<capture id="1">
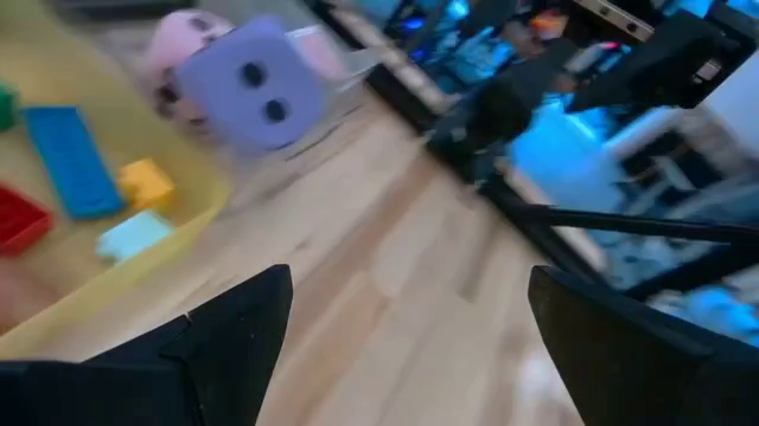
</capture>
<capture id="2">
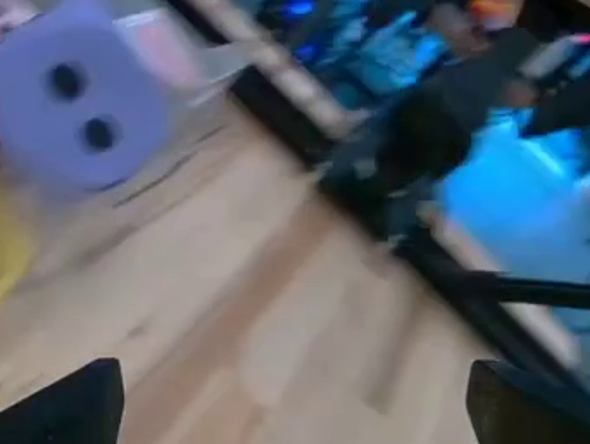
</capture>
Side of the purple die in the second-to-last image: left.
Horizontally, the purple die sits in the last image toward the left.
